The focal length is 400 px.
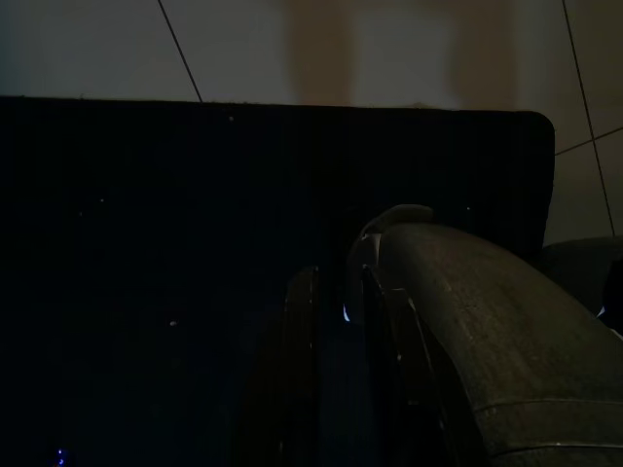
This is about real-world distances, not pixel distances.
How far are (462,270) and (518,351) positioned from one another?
0.042 metres

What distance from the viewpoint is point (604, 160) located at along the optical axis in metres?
0.610

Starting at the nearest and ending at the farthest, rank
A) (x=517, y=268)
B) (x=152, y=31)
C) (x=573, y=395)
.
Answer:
1. (x=573, y=395)
2. (x=517, y=268)
3. (x=152, y=31)

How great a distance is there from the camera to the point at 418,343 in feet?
0.253

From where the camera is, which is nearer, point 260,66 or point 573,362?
point 573,362

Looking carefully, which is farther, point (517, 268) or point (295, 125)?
point (295, 125)

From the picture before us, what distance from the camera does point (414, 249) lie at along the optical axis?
178 millimetres

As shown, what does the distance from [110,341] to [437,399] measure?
529 millimetres

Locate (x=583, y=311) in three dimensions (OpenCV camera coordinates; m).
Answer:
(0.086, 0.025, 0.126)

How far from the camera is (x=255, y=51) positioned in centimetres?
49.5

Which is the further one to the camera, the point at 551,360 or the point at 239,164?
the point at 239,164

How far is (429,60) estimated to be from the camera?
1.769ft

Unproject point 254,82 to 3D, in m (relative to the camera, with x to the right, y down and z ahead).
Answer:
(-0.075, -0.190, 0.500)

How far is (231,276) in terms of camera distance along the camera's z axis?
51.7cm

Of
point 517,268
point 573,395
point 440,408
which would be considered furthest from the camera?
point 517,268

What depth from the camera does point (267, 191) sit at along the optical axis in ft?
1.695

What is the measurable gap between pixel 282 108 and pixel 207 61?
0.107 m

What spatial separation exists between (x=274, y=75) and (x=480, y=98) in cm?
29.3

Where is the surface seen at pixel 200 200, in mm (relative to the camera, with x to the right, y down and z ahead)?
(-145, -41, 503)

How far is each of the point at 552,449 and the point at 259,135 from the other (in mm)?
474

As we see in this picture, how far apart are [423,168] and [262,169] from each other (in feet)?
0.741

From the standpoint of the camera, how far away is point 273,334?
8.2 centimetres

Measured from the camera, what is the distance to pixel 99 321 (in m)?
0.498
